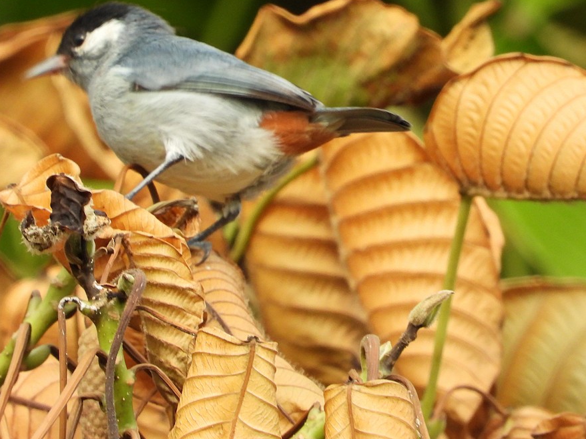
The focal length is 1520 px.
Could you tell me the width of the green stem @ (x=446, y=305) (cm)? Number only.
0.2
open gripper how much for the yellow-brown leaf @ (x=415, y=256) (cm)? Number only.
3.6
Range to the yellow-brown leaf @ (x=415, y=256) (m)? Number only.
0.366
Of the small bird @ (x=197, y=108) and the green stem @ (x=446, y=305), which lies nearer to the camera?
green stem
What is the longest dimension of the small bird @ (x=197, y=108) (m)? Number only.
0.097
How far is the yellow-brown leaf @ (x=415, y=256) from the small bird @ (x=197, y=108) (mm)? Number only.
79
